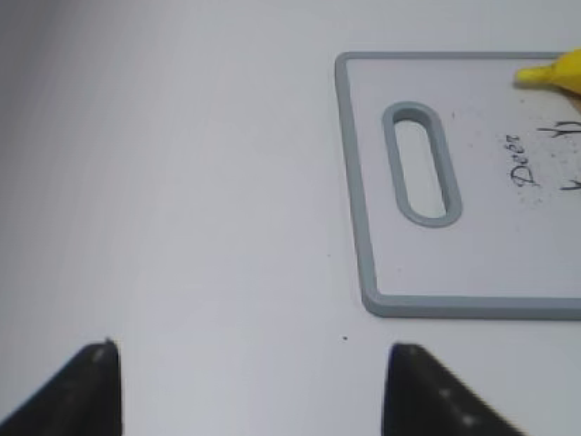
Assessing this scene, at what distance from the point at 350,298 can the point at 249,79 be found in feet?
0.655

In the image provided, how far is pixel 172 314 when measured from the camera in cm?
38.2

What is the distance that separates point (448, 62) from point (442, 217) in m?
0.154

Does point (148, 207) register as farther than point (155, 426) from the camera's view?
Yes

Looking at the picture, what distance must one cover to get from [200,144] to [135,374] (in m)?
0.173

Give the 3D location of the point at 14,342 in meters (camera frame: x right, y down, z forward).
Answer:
(-0.148, 0.067, 0.364)

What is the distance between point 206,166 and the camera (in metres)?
0.455

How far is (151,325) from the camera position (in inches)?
14.83

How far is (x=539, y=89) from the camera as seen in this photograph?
51.4cm

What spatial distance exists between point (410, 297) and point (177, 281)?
0.432ft

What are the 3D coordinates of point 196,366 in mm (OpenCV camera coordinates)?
(-50, 78, 363)

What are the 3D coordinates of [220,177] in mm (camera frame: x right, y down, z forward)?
(-46, -26, 449)

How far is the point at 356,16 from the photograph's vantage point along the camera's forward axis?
1.867 ft

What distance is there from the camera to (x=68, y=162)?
1.475 ft

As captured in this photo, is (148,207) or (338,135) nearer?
(148,207)

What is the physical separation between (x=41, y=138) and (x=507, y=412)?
0.333 meters

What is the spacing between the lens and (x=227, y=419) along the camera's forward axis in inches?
13.61

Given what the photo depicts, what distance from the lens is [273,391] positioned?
1.173 ft

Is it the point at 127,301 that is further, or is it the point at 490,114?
the point at 490,114

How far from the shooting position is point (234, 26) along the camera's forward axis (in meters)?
0.554

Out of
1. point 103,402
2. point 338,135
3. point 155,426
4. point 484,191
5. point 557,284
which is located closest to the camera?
point 103,402

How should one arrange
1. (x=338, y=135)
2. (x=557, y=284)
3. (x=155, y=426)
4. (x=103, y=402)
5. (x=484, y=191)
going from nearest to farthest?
(x=103, y=402) → (x=155, y=426) → (x=557, y=284) → (x=484, y=191) → (x=338, y=135)

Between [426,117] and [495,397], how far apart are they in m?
0.204
